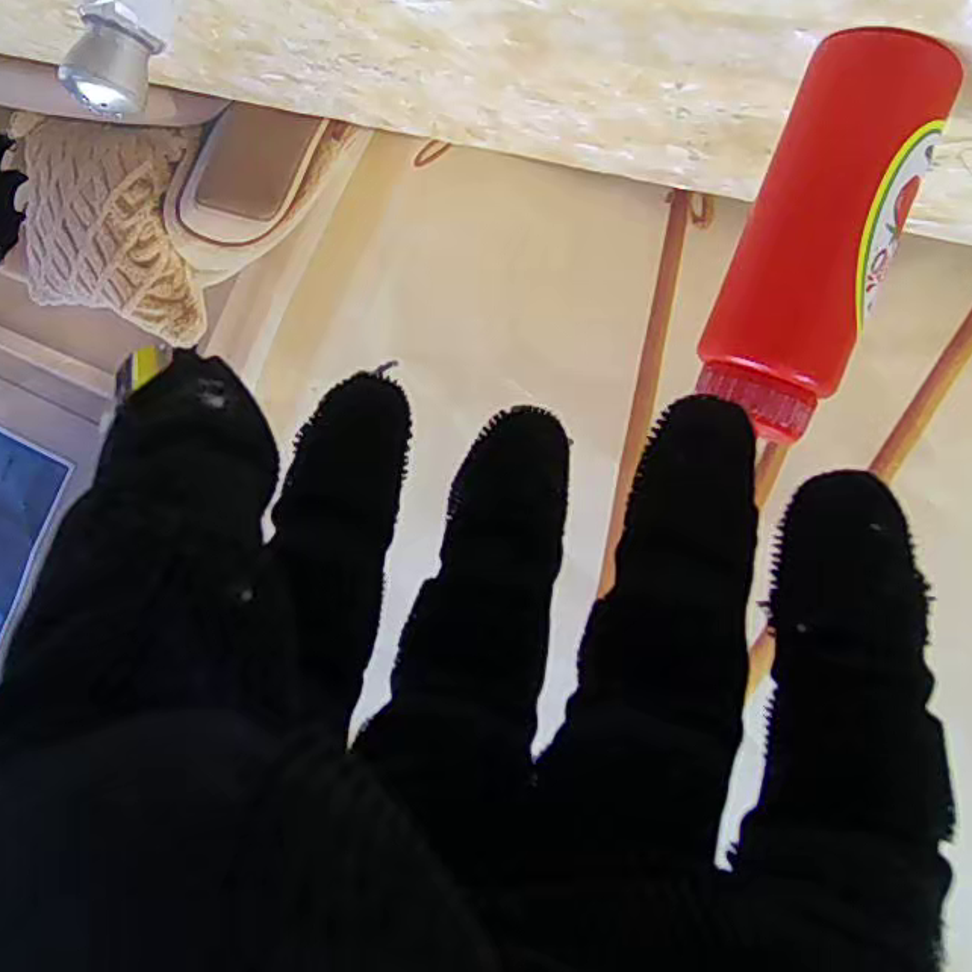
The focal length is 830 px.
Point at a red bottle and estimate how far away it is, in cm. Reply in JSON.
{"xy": [828, 217], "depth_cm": 26.7}
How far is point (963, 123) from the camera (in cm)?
29.4
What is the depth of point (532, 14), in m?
0.330
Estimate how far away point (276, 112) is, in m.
0.632
